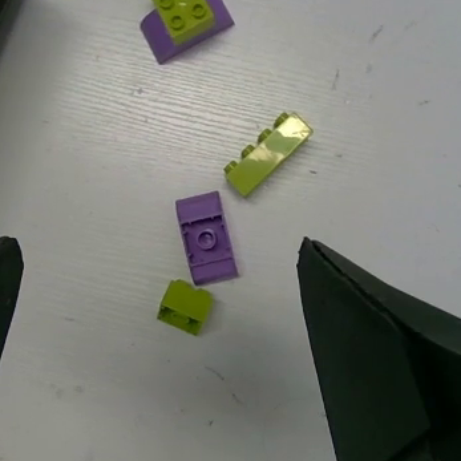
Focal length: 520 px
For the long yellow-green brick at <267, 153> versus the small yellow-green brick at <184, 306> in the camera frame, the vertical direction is up.
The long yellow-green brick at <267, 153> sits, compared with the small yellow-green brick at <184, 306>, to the right in the photo.
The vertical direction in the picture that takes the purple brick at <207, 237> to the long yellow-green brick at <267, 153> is up.
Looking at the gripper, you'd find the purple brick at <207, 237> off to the right in this shot.
